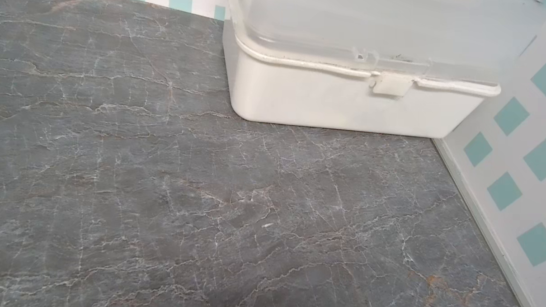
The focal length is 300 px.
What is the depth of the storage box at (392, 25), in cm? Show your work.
Real size: about 25.4 cm
Edge pixels: (229, 10), (532, 38)
Apparent size = sqrt((532 - 229)^2 + (38 - 10)^2) = 304 px
Depth = focal length * real size / apparent size = 300 * 25.4 / 304 = 25.1 cm
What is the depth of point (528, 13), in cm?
24.0
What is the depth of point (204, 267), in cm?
18.9
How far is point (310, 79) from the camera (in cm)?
25.9
